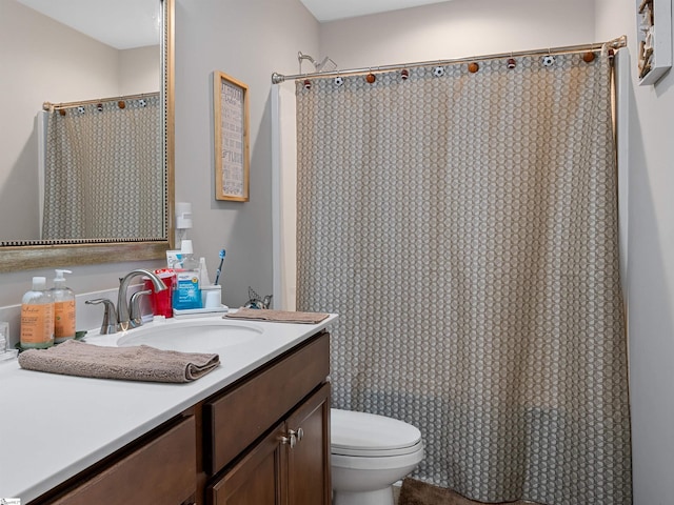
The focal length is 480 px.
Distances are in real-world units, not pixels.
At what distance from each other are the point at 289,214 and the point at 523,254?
1.11 meters

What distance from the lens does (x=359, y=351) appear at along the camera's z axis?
2.21 metres

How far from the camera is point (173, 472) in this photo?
759mm

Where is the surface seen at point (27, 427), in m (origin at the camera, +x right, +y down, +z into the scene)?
(-0.43, 0.25, 0.67)

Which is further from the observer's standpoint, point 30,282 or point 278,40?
point 278,40

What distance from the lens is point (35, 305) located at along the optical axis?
3.57ft

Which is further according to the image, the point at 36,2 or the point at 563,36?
the point at 563,36

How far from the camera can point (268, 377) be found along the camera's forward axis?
3.53ft

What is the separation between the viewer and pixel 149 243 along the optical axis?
1.57 m

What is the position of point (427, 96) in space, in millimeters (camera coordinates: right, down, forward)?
(394, -685, 2082)

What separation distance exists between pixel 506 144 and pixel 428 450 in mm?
1385

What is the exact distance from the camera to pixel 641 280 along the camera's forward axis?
1.68m

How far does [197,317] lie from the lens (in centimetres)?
151

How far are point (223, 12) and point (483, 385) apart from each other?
1.93 metres

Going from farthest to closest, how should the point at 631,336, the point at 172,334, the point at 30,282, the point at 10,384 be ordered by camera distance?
the point at 631,336, the point at 172,334, the point at 30,282, the point at 10,384

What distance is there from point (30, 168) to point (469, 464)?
76.7 inches

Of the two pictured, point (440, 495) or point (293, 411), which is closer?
point (293, 411)

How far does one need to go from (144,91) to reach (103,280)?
63 cm

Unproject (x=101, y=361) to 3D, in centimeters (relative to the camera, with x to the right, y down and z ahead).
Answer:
(-44, 21, 90)

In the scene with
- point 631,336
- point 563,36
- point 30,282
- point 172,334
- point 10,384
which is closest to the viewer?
point 10,384

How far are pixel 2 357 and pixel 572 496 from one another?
6.79 feet

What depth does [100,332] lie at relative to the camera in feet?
4.26

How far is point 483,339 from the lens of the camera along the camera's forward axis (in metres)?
2.02
